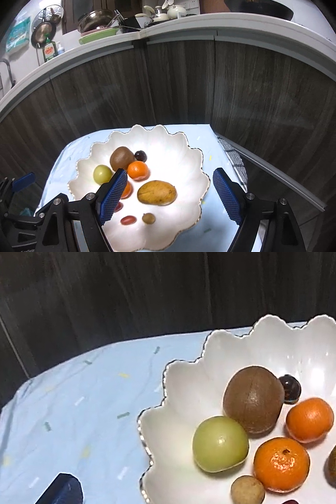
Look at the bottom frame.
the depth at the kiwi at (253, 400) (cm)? 27.5 centimeters
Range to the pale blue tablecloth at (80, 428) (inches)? 12.6 inches
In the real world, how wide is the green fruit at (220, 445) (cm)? 4.6 centimeters
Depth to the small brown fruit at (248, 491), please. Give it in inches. 9.3 inches
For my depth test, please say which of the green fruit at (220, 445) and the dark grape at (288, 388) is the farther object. the dark grape
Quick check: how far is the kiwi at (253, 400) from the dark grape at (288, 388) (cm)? 5.6 centimeters
